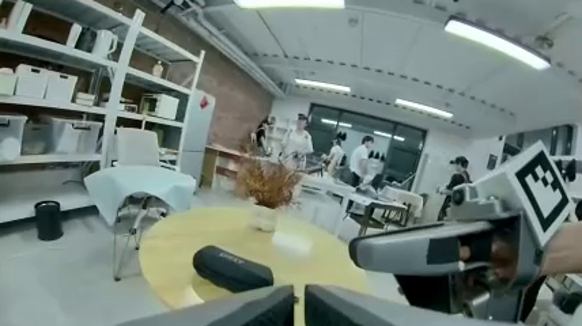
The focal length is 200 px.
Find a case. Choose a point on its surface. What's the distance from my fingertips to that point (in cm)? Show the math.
Where the fingertips would meet: at (314, 281), depth: about 11.0 cm
Case: at (231, 268), depth: about 32.6 cm
Forward = object depth - fingertip depth = 32.6 - 11.0 = 21.6 cm
Right of the fingertips: about -12.5 cm
Down from the fingertips: about 8.4 cm
Distance = sqrt(forward^2 + right^2 + down^2) = sqrt(21.6^2 + (-12.5)^2 + 8.4^2) = 26.3 cm
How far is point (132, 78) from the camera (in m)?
1.609
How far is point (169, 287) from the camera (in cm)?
30.1
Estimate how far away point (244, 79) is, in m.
4.195
